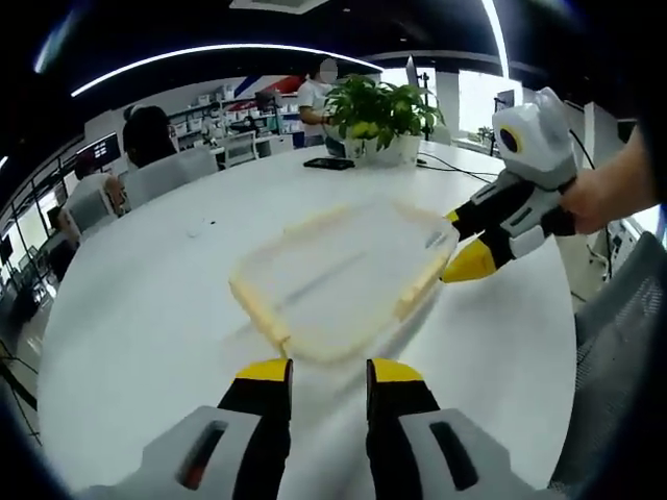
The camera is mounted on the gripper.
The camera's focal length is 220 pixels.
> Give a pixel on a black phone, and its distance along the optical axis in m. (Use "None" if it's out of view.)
(328, 163), 0.678 metres
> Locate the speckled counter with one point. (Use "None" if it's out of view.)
None
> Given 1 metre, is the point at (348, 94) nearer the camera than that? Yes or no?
yes
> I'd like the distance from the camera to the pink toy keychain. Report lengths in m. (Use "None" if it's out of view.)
None
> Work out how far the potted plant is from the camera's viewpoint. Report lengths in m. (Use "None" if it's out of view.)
Roughly 0.544 metres from the viewpoint.
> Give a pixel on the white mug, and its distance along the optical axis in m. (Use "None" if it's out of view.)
None
